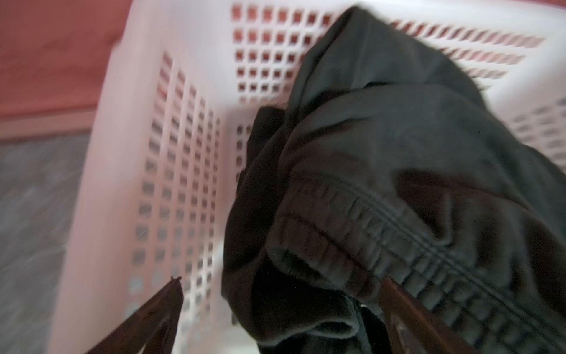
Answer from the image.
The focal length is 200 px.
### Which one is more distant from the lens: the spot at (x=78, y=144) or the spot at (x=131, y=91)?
The spot at (x=78, y=144) is further away.

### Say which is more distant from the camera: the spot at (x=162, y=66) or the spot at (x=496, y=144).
The spot at (x=496, y=144) is farther.

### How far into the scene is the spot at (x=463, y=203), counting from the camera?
It's about 11 centimetres away.

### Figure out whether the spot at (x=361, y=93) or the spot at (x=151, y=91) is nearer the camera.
The spot at (x=151, y=91) is closer.

